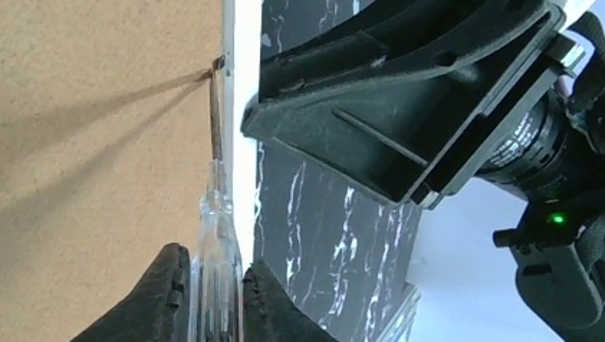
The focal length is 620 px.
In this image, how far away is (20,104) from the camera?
146mm

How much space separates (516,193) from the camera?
34.4 cm

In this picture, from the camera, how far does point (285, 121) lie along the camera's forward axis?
0.239m

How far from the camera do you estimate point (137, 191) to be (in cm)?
19.8

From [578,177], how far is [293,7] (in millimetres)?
169

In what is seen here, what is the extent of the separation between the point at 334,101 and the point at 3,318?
14.1 cm

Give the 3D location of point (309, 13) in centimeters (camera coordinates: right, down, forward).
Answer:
(0.3, -7.9, 31.7)

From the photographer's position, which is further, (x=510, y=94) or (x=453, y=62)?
(x=510, y=94)

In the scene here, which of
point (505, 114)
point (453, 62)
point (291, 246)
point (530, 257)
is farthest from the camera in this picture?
point (291, 246)

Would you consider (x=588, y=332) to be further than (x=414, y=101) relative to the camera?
Yes

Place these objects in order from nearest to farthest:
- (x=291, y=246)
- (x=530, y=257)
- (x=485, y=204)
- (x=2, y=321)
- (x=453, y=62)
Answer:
(x=2, y=321) < (x=453, y=62) < (x=530, y=257) < (x=291, y=246) < (x=485, y=204)

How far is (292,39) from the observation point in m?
0.307

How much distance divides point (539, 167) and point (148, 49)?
0.709ft

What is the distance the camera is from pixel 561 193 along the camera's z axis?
341 mm

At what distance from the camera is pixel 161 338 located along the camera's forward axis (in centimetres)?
8.7

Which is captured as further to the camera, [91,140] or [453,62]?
[453,62]

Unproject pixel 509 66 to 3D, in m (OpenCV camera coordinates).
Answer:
(0.078, -0.040, 0.249)

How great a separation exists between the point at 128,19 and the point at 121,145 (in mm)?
38

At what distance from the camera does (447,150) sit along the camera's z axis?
26.9 cm

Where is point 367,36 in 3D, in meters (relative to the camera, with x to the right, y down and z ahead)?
(0.026, -0.055, 0.263)

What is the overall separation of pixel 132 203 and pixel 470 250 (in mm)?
663

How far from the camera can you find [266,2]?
275mm

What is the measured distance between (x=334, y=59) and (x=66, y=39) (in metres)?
0.129
